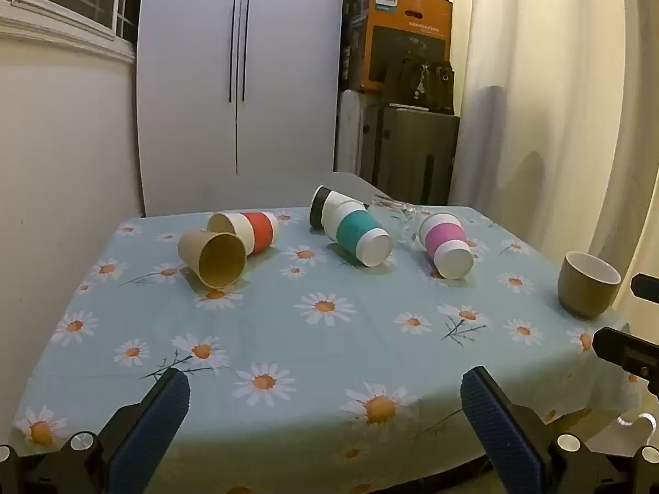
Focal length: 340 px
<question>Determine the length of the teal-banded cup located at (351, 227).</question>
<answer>108 millimetres end to end.</answer>
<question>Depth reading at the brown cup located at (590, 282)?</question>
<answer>Estimated at 355 millimetres.</answer>
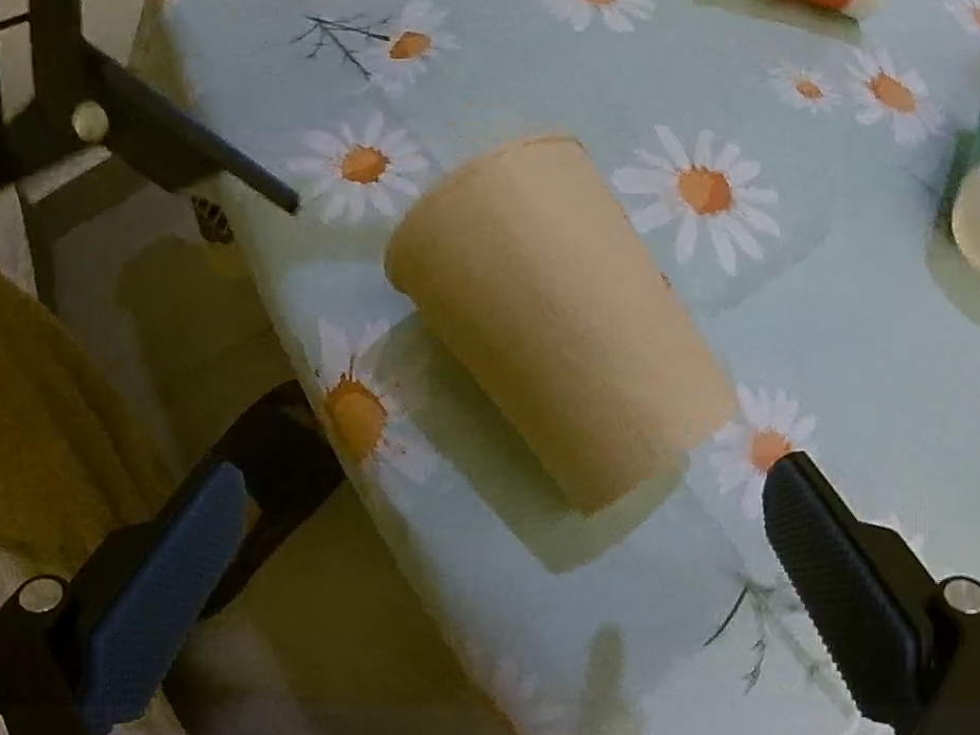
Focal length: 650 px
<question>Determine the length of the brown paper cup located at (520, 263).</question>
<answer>88 millimetres end to end.</answer>
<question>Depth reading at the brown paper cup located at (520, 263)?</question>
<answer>Estimated at 153 millimetres.</answer>
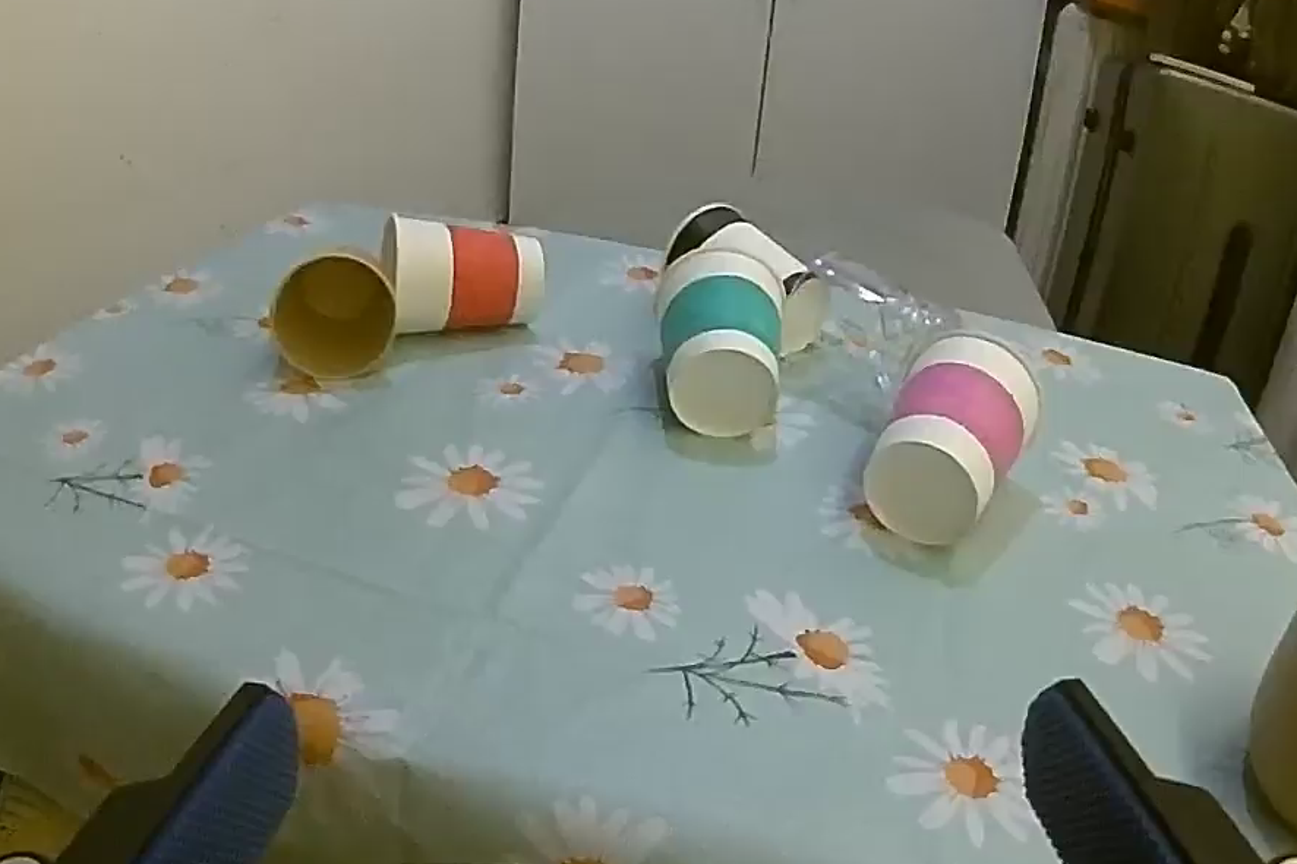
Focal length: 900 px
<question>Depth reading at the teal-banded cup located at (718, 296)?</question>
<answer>Estimated at 453 millimetres.</answer>
